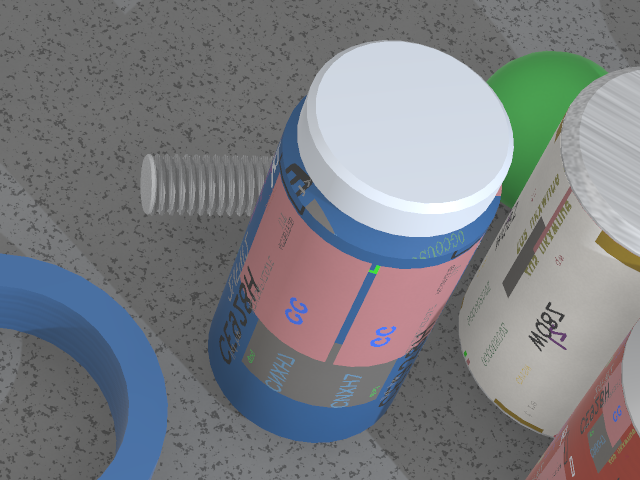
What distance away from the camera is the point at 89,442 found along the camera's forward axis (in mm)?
617

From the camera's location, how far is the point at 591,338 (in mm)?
607

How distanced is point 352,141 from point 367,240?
0.03 m

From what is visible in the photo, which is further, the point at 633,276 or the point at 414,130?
the point at 633,276

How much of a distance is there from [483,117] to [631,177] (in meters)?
0.06

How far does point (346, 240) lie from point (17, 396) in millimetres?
134

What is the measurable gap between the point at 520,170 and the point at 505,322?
62mm

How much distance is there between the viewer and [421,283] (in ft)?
1.83

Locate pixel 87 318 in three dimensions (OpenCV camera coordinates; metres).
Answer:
(-0.070, 0.024, 0.613)

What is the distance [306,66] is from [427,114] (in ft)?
0.58

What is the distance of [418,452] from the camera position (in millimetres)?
643

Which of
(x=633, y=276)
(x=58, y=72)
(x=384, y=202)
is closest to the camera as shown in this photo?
(x=384, y=202)

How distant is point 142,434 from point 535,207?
13.4 cm

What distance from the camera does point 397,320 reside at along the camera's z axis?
1.879 ft

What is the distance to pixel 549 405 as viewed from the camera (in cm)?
64.0

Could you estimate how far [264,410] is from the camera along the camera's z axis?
620 millimetres

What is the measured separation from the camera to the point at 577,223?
22.89 inches

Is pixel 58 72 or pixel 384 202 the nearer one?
pixel 384 202

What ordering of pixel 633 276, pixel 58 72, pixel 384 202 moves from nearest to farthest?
pixel 384 202, pixel 633 276, pixel 58 72

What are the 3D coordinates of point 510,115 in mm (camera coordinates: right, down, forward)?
(62, -41, 668)

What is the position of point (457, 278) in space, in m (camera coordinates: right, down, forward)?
(0.039, 0.011, 0.574)

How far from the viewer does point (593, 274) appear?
1.926 feet

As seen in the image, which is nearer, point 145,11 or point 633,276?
point 633,276
